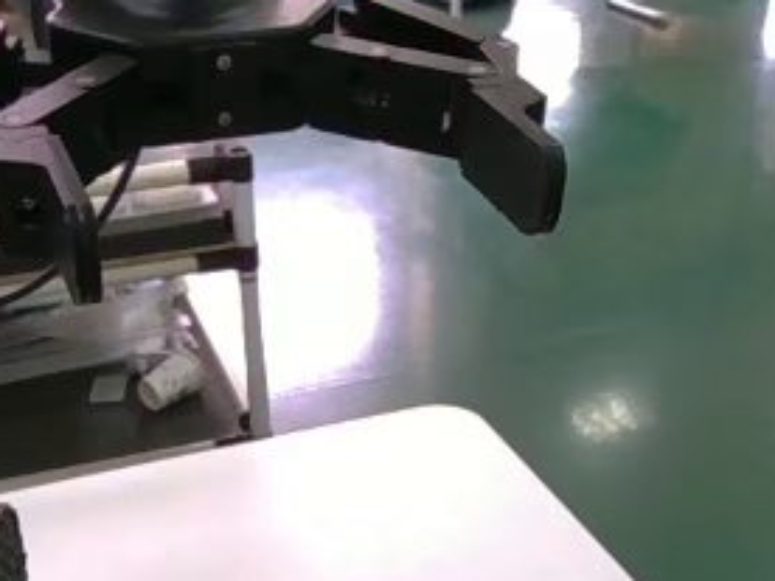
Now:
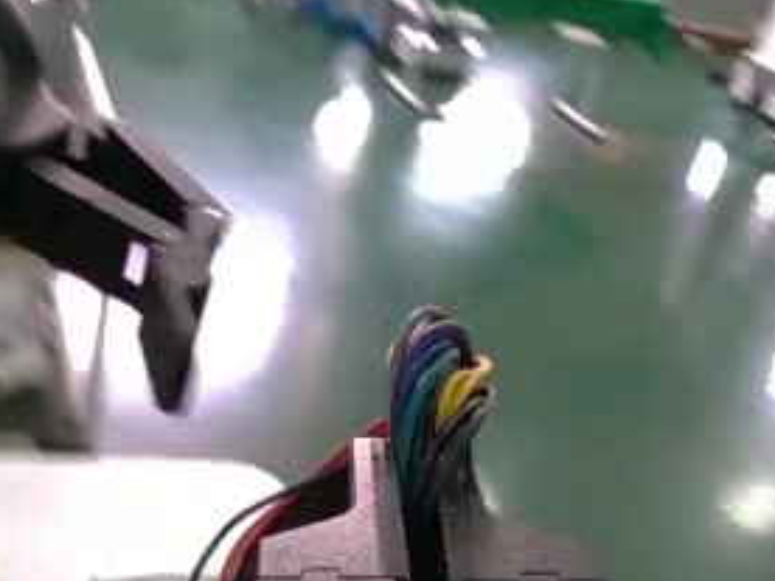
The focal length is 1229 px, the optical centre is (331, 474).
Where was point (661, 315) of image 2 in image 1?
[769, 179]
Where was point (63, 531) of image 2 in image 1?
[276, 509]
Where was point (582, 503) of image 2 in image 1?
[739, 384]
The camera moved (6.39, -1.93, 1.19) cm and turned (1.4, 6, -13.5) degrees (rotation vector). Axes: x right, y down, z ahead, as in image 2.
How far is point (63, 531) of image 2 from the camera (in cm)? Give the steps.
Match in image 1: (276, 509)
Lens distortion: small
With the camera's turn undone = (276, 509) rotated by (-1.4, -6, 13.5) degrees = (137, 510)
Shift in x = 137 - 63 = 74 px
Pixels from centre = 137 - 331 = -194 px
Depth = (focal length * move right - pixels from centre * move ahead) / shift = (1229 * 6.39 - (-194) * 1.19) / 74 = (7853.31 - (-230.86)) / 74 = 8084.17 / 74 = 109.2 cm
